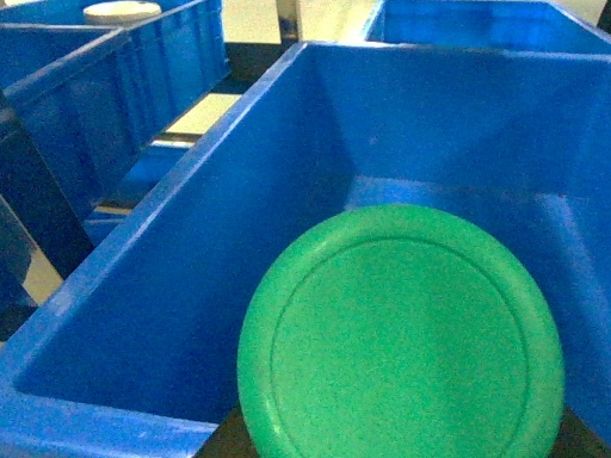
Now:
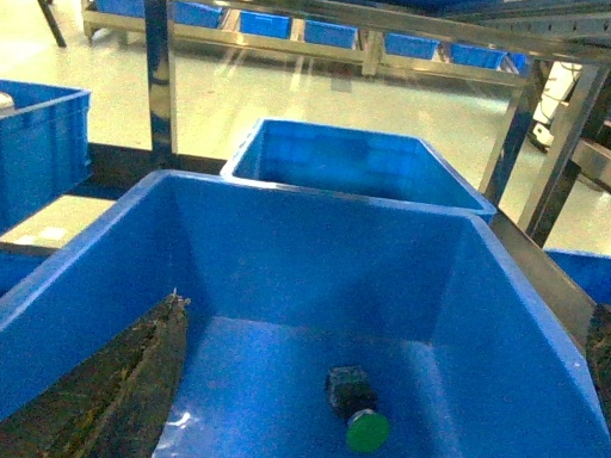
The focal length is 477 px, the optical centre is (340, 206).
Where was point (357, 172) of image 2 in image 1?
[481, 46]
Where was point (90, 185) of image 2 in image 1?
[230, 82]
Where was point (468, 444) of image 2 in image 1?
[607, 271]
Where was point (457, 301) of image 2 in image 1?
[596, 147]
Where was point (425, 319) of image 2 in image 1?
[561, 171]
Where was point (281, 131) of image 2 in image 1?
[401, 10]
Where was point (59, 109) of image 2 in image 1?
[199, 9]
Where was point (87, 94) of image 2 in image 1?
out of view
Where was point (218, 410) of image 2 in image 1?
hidden
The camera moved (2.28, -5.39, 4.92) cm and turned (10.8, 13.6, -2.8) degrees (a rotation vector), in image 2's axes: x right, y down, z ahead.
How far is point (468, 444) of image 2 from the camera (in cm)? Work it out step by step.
In image 1: (607, 271)
Lens distortion: small
Without the rotation = (607, 271) rotated by (-10.8, -13.6, 2.8) degrees = (476, 365)
Disparity in y = 365 - 444 = -79 px
Pixels from centre = 365 - 206 = 159 px
Depth = (focal length * move down - pixels from centre * move ahead) / disparity = (477 * (-5.39) - 159 * 4.92) / (-79) = (-2571.03 - 782.28) / (-79) = -3353.31 / (-79) = 42.4 cm
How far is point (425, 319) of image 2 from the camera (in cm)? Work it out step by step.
In image 1: (561, 171)
Lens distortion: small
Without the rotation = (561, 171) rotated by (-10.8, -13.6, 2.8) degrees = (435, 268)
Disparity in y = 268 - 319 = -51 px
Pixels from centre = 268 - 206 = 62 px
Depth = (focal length * move down - pixels from centre * move ahead) / disparity = (477 * (-5.39) - 62 * 4.92) / (-51) = (-2571.03 - 305.04) / (-51) = -2876.07 / (-51) = 56.4 cm
